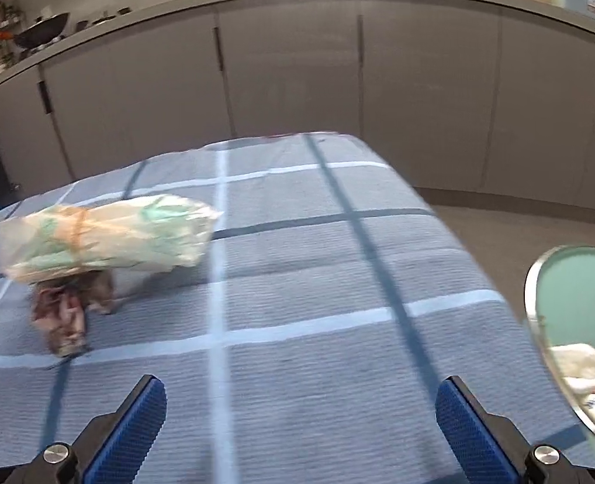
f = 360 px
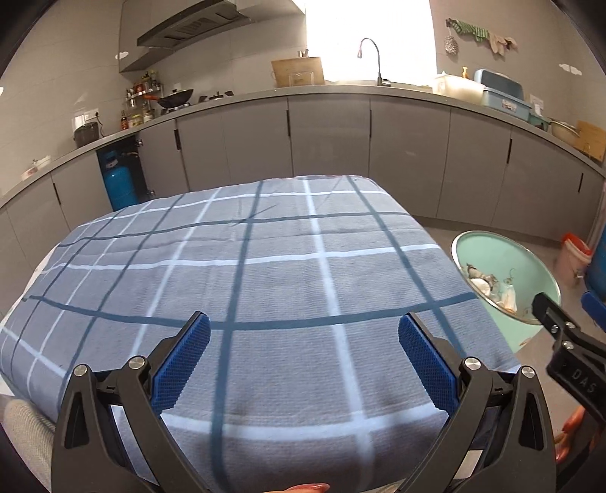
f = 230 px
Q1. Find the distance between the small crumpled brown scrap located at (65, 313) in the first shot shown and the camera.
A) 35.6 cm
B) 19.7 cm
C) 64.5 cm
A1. B

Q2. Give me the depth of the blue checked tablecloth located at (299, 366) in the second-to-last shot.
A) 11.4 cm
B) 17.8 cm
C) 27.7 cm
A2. B

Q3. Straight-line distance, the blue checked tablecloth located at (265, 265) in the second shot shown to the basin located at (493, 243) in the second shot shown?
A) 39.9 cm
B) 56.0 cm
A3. A

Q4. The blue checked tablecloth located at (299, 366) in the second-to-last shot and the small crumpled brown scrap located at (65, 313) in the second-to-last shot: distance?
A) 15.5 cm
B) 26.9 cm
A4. A

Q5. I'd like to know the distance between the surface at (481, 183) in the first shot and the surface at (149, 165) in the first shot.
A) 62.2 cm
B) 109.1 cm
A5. B

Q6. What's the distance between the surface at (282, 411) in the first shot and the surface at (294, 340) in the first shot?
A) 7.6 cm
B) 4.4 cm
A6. B

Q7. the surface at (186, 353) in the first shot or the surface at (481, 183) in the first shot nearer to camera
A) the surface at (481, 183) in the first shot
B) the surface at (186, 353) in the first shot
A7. B

